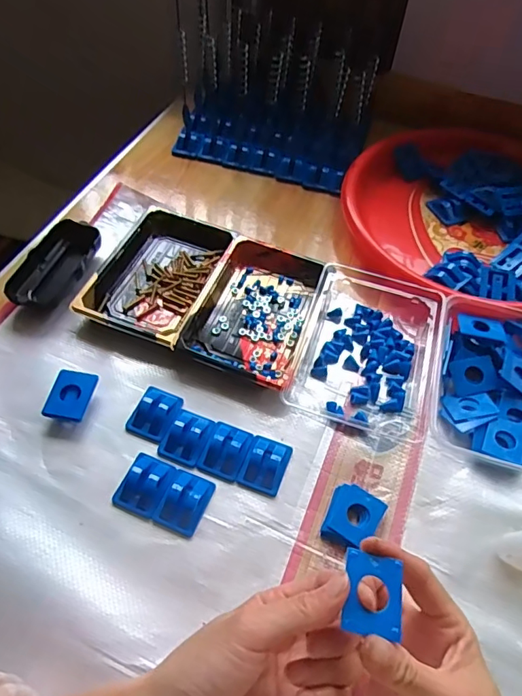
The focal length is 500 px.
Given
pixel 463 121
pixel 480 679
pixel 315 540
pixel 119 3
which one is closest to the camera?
pixel 480 679

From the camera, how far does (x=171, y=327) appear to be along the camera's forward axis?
1.586ft

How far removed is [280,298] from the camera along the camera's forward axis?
510 mm

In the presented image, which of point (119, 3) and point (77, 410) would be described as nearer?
point (77, 410)

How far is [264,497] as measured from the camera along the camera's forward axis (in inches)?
15.53

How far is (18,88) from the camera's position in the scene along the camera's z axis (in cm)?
124.4

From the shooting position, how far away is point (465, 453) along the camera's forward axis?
425mm

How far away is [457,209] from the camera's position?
599 millimetres

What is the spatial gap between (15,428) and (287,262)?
0.306 m

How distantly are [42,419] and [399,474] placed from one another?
0.991ft

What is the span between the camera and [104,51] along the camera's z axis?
1.360m

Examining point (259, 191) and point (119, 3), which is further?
point (119, 3)

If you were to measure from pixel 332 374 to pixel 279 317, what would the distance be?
0.261 ft

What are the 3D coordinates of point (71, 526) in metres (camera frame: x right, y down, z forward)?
(-0.141, 0.132, 0.370)

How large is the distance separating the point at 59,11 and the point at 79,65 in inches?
4.96

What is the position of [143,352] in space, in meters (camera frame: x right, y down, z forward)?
(-0.110, 0.004, 0.467)

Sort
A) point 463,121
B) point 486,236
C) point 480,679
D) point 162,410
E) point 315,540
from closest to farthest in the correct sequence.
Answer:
point 480,679
point 315,540
point 162,410
point 486,236
point 463,121

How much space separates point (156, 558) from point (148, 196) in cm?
41.0

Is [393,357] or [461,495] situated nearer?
[461,495]

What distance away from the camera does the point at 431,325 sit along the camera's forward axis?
1.564 feet

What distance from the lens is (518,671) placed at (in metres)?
0.338

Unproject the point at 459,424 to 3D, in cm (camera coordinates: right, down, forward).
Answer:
(17.2, 6.6, 43.2)

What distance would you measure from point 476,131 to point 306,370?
45.8 centimetres
